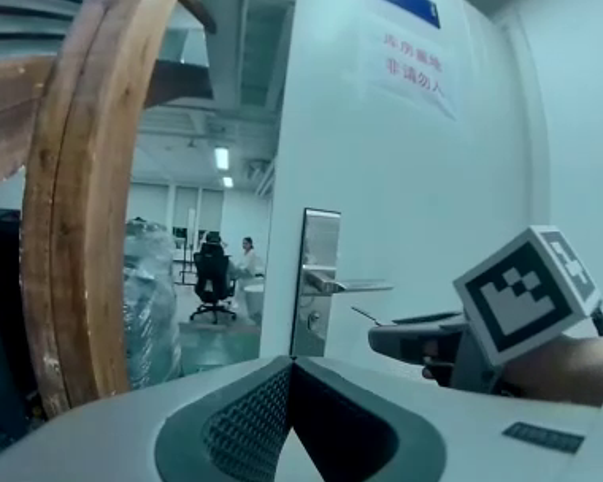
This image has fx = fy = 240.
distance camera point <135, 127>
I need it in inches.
16.1
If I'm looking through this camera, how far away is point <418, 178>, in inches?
19.1
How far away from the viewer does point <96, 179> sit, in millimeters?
304
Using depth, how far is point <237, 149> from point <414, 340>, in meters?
3.627
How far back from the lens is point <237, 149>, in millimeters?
3351
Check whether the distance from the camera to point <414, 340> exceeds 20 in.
No
